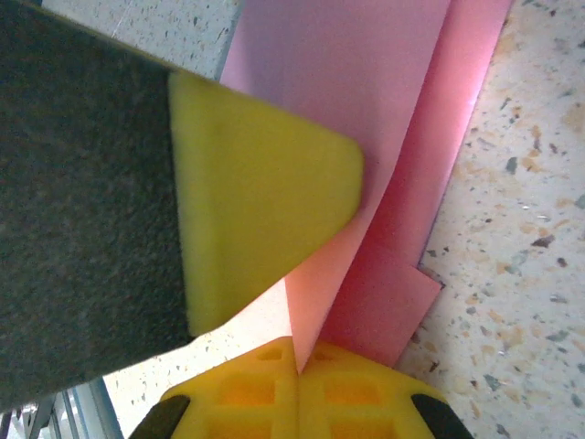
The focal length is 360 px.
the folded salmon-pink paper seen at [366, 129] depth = 8.4 centimetres
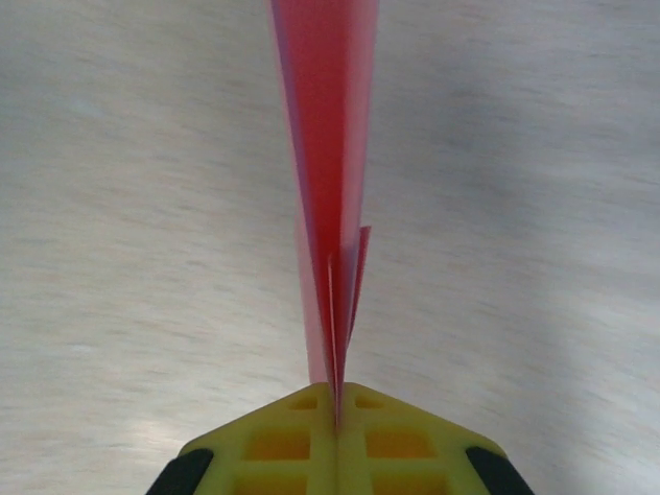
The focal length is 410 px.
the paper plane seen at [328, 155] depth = 26.7 centimetres
